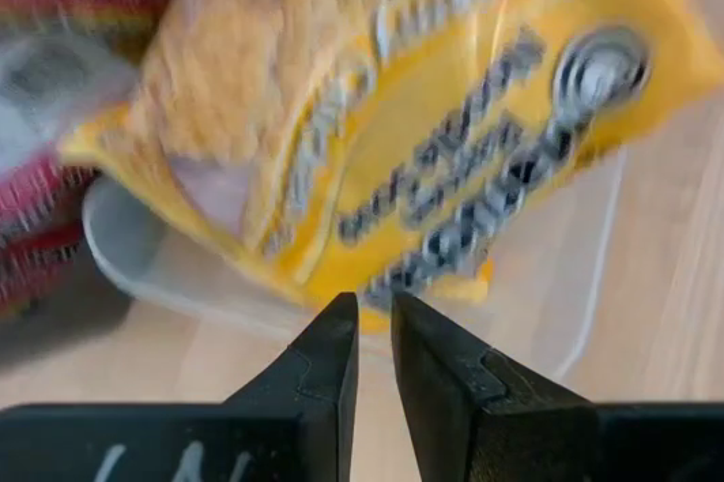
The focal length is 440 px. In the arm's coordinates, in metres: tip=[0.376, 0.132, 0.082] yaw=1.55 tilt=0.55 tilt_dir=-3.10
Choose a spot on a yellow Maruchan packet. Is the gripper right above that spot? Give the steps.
Yellow Maruchan packet: pixel (351, 123)
Spot straight below the gripper: (370, 323)
Error right in the picture ≈ -0.006 m
Error up in the picture ≈ 0.055 m
Picture right, in the arm's axes = (cos(yaw), sin(yaw)) = (cos(1.55), sin(1.55)) = (0.021, 1.000)
Picture up, in the arm's axes = (-sin(yaw), cos(yaw)) = (-1.000, 0.021)
Move = error right × picture right + error up × picture up = -0.006 × (0.021, 1.000) + 0.055 × (-1.000, 0.021) = (-0.055, -0.005) m
Goal = tip + move = (0.376, 0.132) + (-0.055, -0.005) = (0.321, 0.127) m
Distance to move = √((-0.055)² + (-0.005)²) = 0.055 m
Lined up (within 0.02 m)? 0.055 ≥ 0.02, so no
